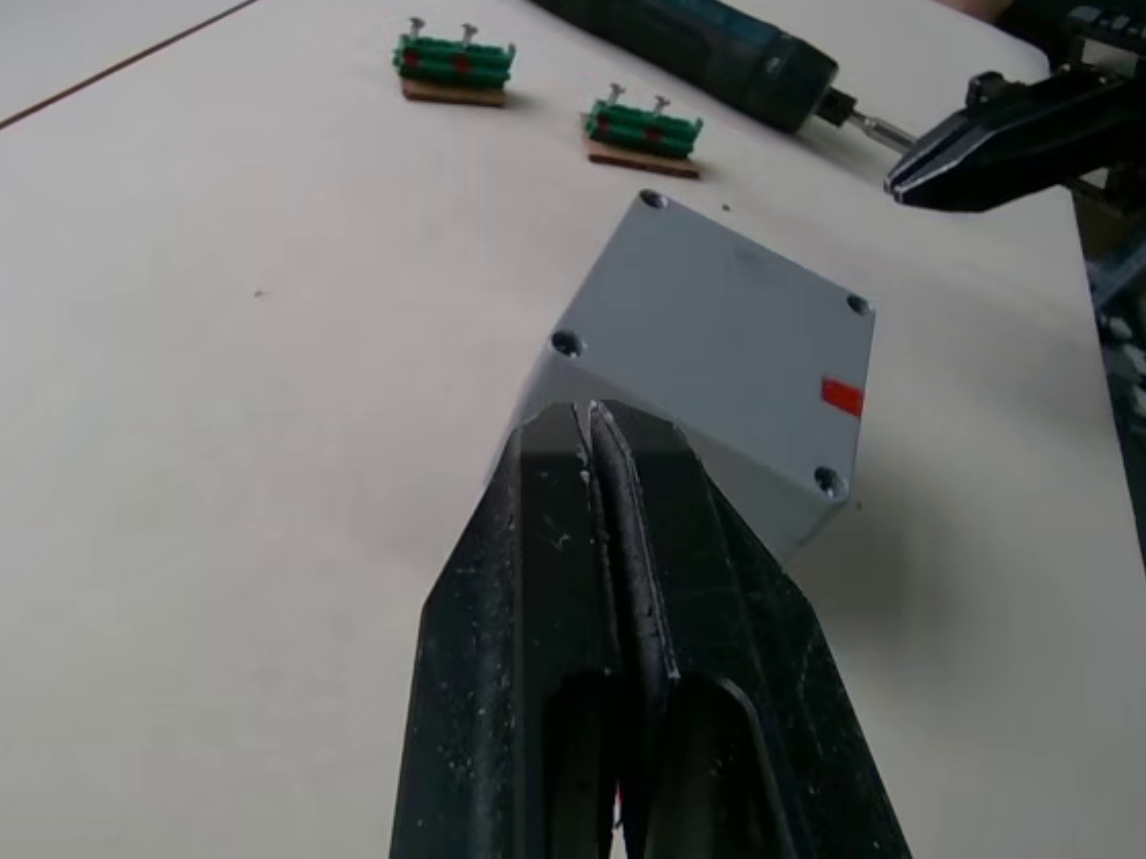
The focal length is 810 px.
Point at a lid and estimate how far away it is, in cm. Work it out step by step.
Pixel: (714, 335)
Edges: (594, 270), (860, 410)
Apparent size = √((860 - 594)² + (410 - 270)²) = 301 px
True size ≈ 7.0 cm
Depth = focal length × true size / apparent size = 810 × 7.0 / 301 = 18.8 cm
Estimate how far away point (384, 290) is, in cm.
24.7
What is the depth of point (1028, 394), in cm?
30.8
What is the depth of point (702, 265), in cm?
20.8
